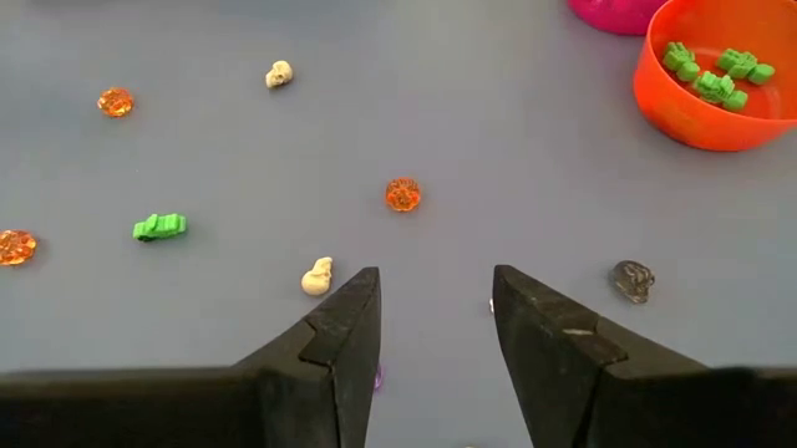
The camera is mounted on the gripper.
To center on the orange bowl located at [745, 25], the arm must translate right.
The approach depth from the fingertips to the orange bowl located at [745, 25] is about 8.8 in.
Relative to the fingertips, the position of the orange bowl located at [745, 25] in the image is higher.
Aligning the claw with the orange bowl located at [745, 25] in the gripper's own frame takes 9.4 in right and 3.4 in up.
